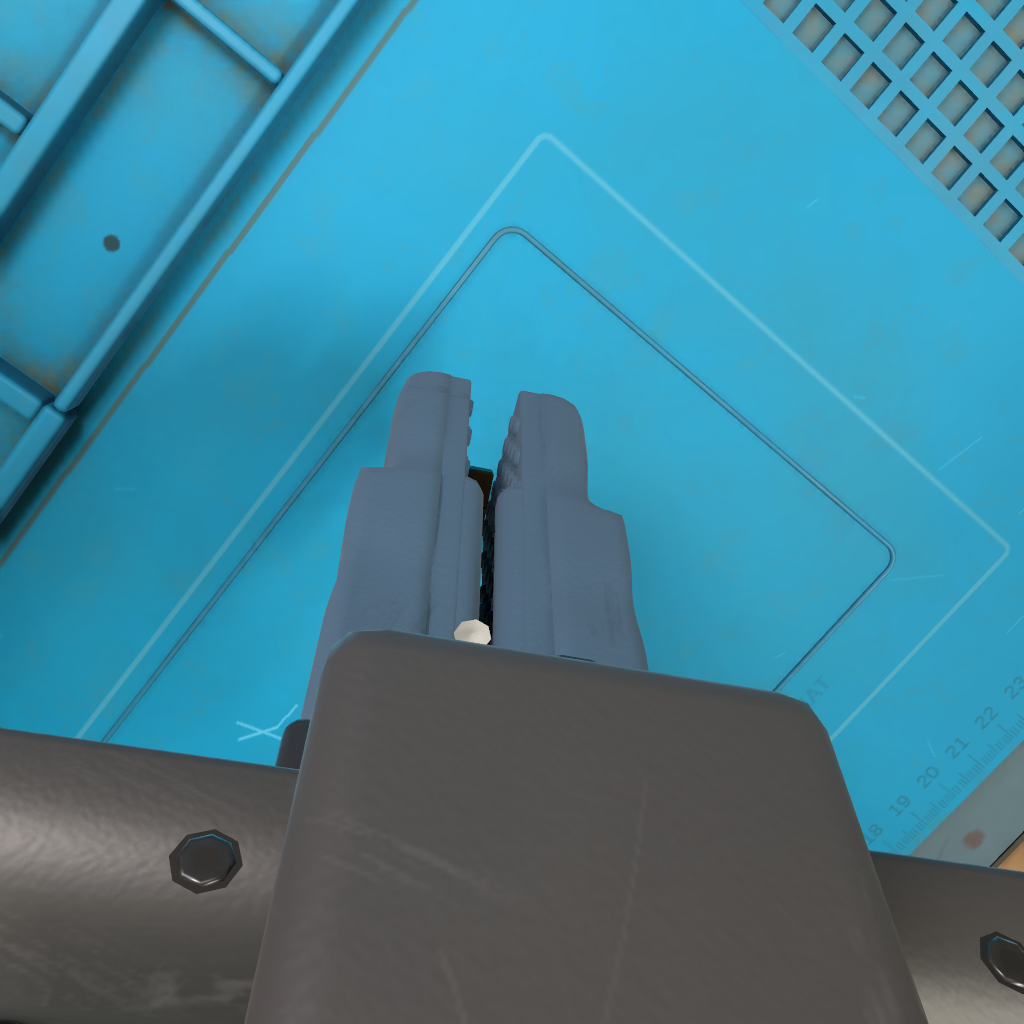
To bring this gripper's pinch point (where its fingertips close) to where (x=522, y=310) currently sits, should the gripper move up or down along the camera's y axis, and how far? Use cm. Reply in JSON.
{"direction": "up", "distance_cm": 3.1}

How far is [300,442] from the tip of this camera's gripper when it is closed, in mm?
55

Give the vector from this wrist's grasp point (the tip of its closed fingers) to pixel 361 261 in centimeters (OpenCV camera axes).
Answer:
(-2.4, -4.0, 3.0)

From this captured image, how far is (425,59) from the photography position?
0.586 ft

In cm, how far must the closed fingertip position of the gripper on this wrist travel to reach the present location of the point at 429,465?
3.2

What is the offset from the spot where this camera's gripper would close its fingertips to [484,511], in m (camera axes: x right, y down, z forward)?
(0.001, 0.009, 0.004)

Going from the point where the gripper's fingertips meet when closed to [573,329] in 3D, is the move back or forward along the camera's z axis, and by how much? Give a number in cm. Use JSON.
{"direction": "forward", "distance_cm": 3.7}

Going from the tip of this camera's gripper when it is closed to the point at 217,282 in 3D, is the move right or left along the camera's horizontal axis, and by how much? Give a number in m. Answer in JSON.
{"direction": "left", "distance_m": 0.052}

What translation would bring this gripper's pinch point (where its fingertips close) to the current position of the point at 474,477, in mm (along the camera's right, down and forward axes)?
(-1, 4, 3)

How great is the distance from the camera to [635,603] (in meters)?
0.213

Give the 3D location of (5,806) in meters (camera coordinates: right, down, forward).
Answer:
(-0.035, 0.020, 0.065)

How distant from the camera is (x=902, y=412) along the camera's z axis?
20.6cm

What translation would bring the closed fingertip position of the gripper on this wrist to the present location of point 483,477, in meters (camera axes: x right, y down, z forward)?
(0.001, 0.004, 0.003)

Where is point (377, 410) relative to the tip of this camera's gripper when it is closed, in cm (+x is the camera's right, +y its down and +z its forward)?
(-2.2, -1.1, 3.8)

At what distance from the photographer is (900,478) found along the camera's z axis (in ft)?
0.688

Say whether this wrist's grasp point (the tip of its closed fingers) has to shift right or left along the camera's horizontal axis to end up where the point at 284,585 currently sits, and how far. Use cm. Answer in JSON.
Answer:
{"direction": "left", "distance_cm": 4.3}

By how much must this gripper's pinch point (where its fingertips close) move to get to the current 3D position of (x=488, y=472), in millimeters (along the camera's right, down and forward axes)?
(2, 3, 3)
